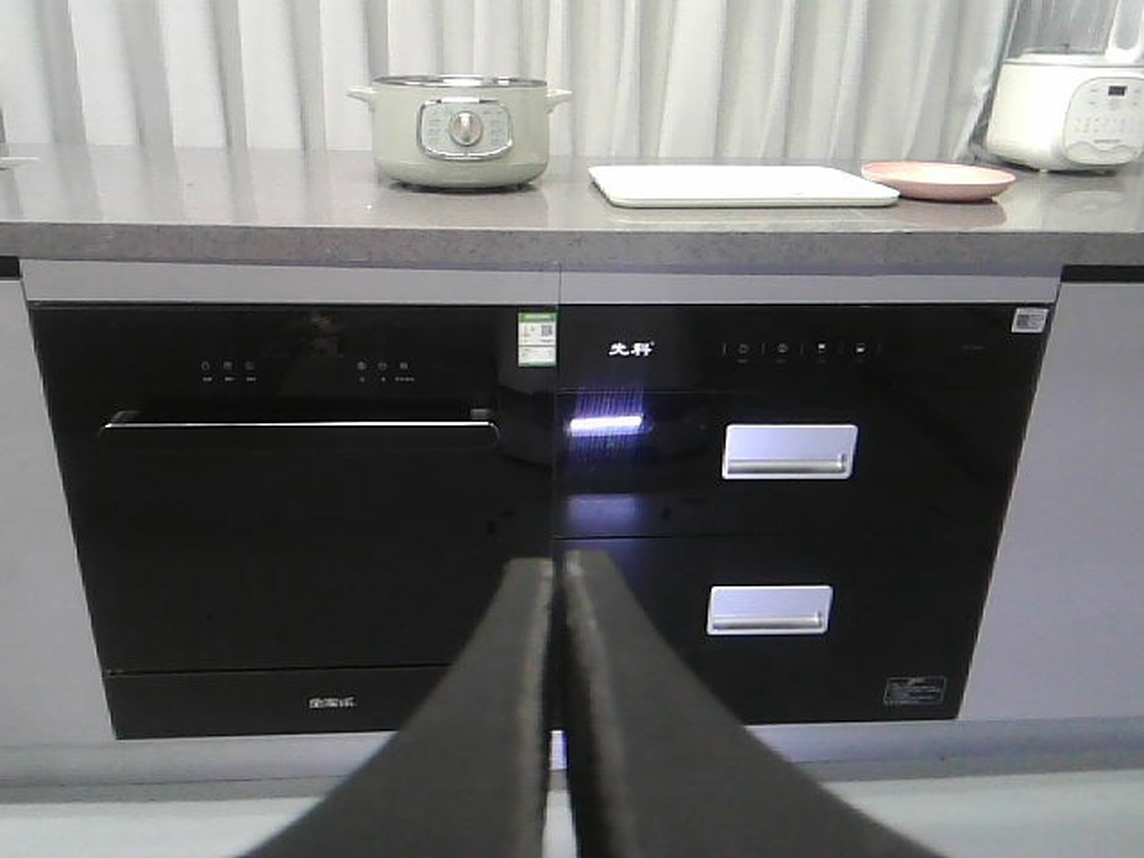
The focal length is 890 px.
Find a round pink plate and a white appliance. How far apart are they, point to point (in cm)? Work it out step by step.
Round pink plate: pixel (923, 179), depth ≈ 124.6 cm
White appliance: pixel (1066, 108), depth ≈ 136.9 cm
Gap across the image ≈ 30.4 cm
Depth gap = 136.9 − 124.6 = 12.3 cm
Straight-line distance = √(gap across the image² + depth gap²) = √(30.4² + 12.3²) = 32.8 cm
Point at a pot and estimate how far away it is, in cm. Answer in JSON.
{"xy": [451, 129], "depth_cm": 110.7}
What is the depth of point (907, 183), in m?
1.167
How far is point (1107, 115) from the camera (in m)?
1.370
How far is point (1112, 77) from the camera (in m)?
1.351
